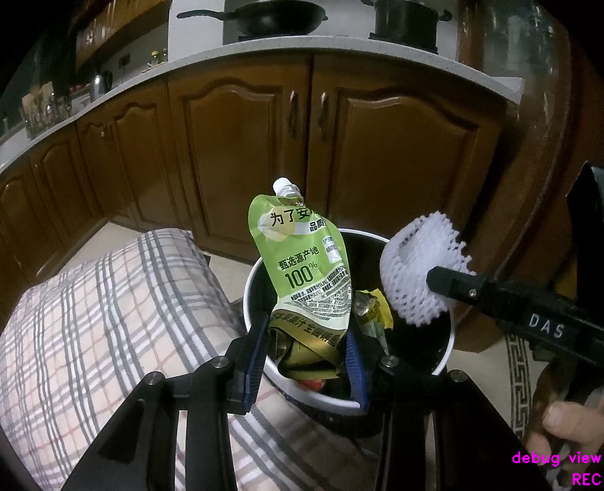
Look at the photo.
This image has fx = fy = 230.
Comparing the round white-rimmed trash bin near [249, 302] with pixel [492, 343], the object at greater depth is pixel [492, 343].
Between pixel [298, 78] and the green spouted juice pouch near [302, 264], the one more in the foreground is the green spouted juice pouch near [302, 264].
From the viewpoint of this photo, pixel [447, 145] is 413 mm away.
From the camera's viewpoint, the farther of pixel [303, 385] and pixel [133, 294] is pixel [133, 294].
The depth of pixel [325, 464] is 106 mm.
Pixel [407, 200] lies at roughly 535 mm from the camera.
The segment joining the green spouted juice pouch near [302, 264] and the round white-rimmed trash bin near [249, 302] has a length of 79 mm.
